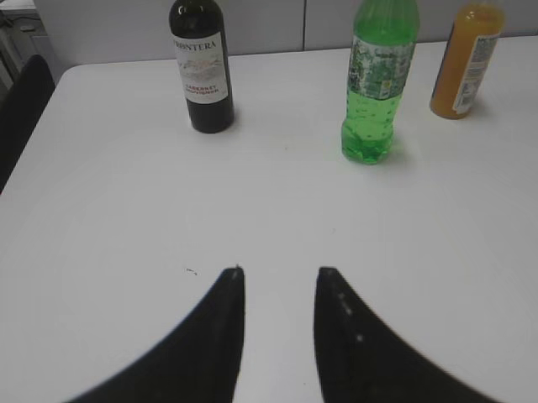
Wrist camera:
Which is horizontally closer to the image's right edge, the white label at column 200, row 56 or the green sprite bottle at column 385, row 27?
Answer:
The green sprite bottle
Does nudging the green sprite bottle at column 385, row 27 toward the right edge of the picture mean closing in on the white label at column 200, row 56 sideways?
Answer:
No
